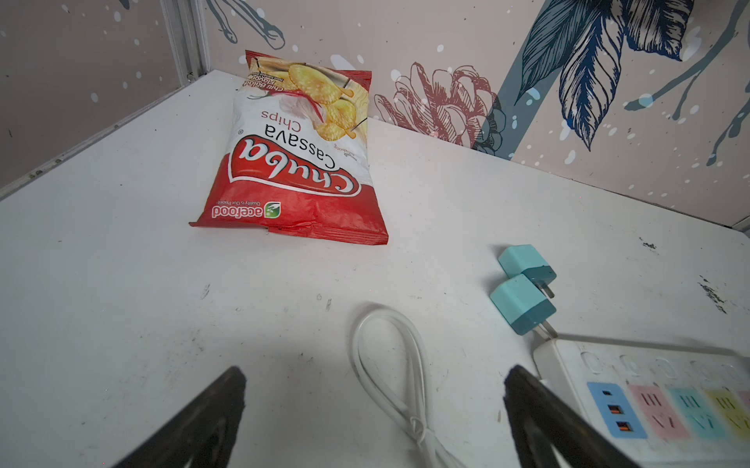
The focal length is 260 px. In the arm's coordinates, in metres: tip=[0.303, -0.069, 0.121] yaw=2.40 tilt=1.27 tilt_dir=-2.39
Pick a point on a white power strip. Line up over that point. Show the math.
White power strip: pixel (665, 403)
Spot straight below the gripper: (327, 440)
Gap right in the image ~ 0.266 m
Gap up in the image ~ 0.025 m
Image right, in the arm's axes = (cos(yaw), sin(yaw)) = (cos(2.40), sin(2.40)) = (-0.737, 0.675)
Image up, in the arm's axes = (-sin(yaw), cos(yaw)) = (-0.675, -0.737)
Move = gap right * image right + gap up * image up = 0.266 * (-0.737, 0.675) + 0.025 * (-0.675, -0.737) = (-0.213, 0.161) m
Goal = tip + move = (0.303, -0.069) + (-0.213, 0.161) = (0.090, 0.092) m
Distance to move = sqrt((-0.213)**2 + 0.161**2) = 0.267 m
Lined up before moving (within 0.02 m)? 0.267 >= 0.02, so no
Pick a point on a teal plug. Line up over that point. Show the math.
Teal plug: pixel (522, 303)
Spot straight below the gripper: (327, 440)
Gap right in the image ~ 0.169 m
Gap up in the image ~ 0.099 m
Image right, in the arm's axes = (cos(yaw), sin(yaw)) = (cos(2.40), sin(2.40)) = (-0.737, 0.675)
Image up, in the arm's axes = (-sin(yaw), cos(yaw)) = (-0.675, -0.737)
Move = gap right * image right + gap up * image up = 0.169 * (-0.737, 0.675) + 0.099 * (-0.675, -0.737) = (-0.191, 0.041) m
Goal = tip + move = (0.303, -0.069) + (-0.191, 0.041) = (0.112, -0.028) m
Distance to move = sqrt((-0.191)**2 + 0.041**2) = 0.195 m
Lined up before moving (within 0.02 m)? 0.195 >= 0.02, so no
